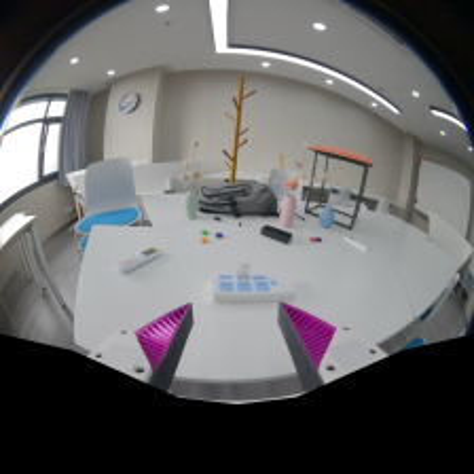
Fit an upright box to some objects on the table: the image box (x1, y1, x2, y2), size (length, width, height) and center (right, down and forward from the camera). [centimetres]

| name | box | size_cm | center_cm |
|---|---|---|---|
| white power strip | [212, 275, 294, 303] | [20.6, 5.9, 3.1] | [4.0, 13.7, 45.8] |

